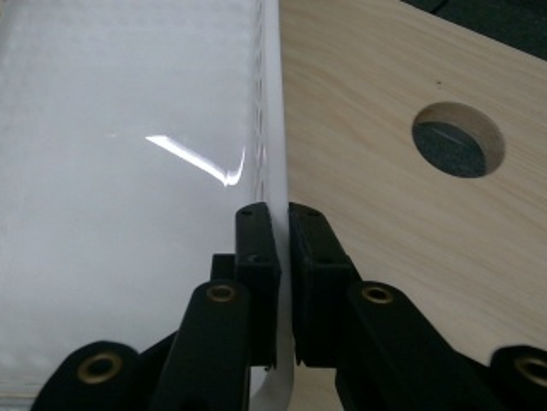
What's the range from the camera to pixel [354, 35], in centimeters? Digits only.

23.9

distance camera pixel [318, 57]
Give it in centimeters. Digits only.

23.0

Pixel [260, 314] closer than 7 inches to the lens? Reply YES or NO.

YES.

